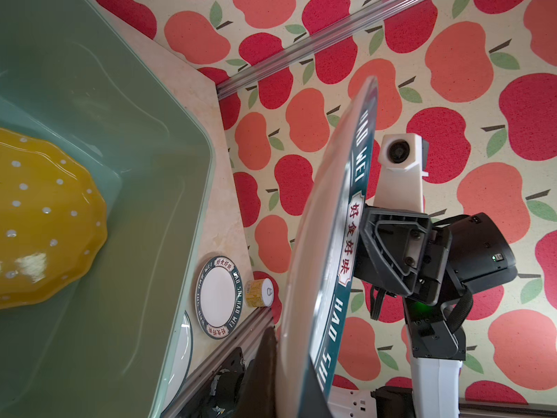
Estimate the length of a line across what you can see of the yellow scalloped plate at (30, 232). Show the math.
True size ≈ 19.1 cm
Edges: (29, 137), (29, 304)
Apparent size = 304 - 137 = 167 px
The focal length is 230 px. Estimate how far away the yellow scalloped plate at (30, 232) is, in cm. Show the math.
Depth = focal length × true size / apparent size = 230 × 19.1 / 167 = 26.3 cm
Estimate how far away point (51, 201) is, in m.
0.311
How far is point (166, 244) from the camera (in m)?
0.301
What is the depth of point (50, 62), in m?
0.271
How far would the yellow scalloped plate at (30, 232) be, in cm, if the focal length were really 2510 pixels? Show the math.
Depth = focal length × true size / apparent size = 2510 × 19.1 / 167 = 287.1 cm
